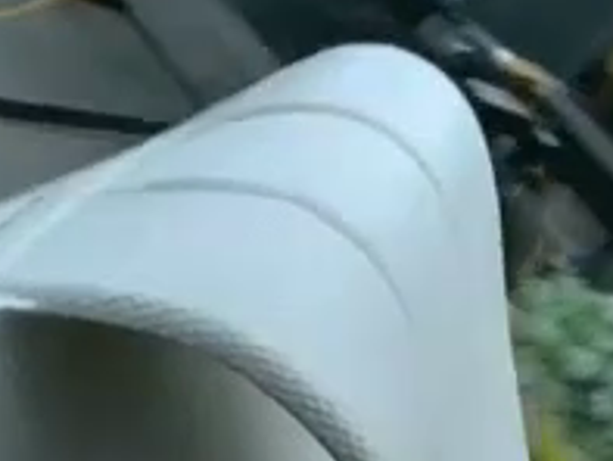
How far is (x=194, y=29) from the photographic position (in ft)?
12.489

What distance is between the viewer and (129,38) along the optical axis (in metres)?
3.373

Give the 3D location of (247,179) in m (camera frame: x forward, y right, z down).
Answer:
(0.121, -0.007, -0.006)

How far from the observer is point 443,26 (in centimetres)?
235.2

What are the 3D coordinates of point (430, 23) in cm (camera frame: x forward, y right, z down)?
(232.5, 27.6, -45.1)

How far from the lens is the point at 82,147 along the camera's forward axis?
103.13 inches

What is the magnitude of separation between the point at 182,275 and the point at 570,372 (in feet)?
1.869

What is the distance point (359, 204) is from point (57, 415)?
0.046m

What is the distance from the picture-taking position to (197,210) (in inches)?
4.43

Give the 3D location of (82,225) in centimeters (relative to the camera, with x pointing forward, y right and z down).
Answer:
(11.2, -2.5, 0.0)

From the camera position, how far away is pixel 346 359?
0.320ft

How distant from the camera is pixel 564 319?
2.164 ft

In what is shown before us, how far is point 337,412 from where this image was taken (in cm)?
9.1

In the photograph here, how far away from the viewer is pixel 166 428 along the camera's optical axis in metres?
0.138

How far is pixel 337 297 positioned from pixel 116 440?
4.5 centimetres

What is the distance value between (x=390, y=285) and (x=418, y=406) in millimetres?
16
